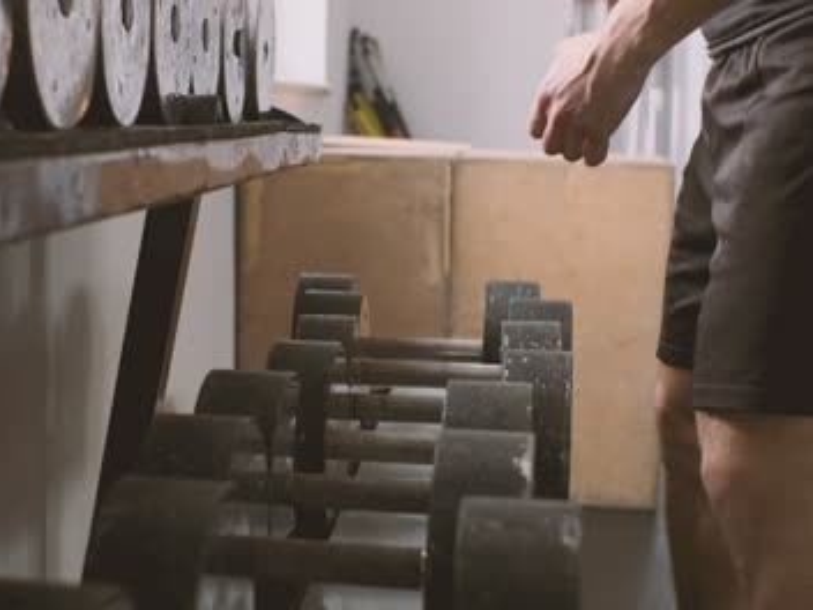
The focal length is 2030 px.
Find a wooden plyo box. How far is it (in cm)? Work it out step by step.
Pixel: (470, 246)
Edges: (243, 190), (654, 333)
Size in the image = sqrt((654 - 243)^2 + (333 - 190)^2) = 435 px
Physical size ≈ 66.1 cm
Distance = focal length * physical size / size in the image = 2030 * 66.1 / 435 = 308.5 cm
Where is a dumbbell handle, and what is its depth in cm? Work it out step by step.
Pixel: (317, 562)
Edges: (209, 553), (423, 569)
Size in the image = sqrt((423 - 209)^2 + (569 - 553)^2) = 215 px
Physical size ≈ 16.3 cm
Distance = focal length * physical size / size in the image = 2030 * 16.3 / 215 = 153.9 cm
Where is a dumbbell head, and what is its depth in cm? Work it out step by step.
Pixel: (215, 460)
Edges: (151, 423), (289, 507)
Size in the image = sqrt((289 - 151)^2 + (507 - 423)^2) = 162 px
Physical size ≈ 12.2 cm
Distance = focal length * physical size / size in the image = 2030 * 12.2 / 162 = 152.9 cm
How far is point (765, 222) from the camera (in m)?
1.74
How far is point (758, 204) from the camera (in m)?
1.75
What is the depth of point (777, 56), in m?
1.78
